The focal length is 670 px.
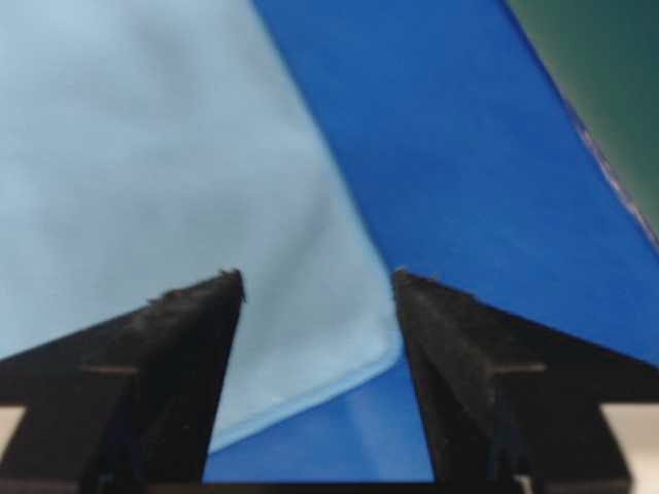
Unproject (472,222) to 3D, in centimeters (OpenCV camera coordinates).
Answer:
(7.1, -1.6, 32.4)

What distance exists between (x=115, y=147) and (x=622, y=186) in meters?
0.255

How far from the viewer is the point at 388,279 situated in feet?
1.028

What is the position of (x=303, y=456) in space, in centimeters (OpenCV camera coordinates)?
(-0.9, 8.5, 28.5)

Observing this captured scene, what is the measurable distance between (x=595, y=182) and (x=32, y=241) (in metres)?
0.276

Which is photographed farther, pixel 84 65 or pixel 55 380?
pixel 84 65

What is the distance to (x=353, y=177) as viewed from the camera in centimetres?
33.4

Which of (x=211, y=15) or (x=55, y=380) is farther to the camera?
(x=211, y=15)

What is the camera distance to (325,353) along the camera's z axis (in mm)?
300

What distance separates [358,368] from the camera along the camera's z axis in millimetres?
297

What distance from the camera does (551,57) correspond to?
0.363 m

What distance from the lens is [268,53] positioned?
0.364 m

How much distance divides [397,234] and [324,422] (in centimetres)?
9.5

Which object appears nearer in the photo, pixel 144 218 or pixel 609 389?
pixel 609 389

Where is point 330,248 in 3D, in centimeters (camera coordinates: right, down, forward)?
(0.2, -0.4, 31.8)

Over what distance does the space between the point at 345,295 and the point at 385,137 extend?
0.089 metres

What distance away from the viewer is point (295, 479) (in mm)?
283

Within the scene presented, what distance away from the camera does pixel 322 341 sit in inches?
11.88

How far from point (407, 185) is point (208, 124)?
0.107 meters

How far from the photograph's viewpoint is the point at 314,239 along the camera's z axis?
1.049 feet

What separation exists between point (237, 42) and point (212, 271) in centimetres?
13.5
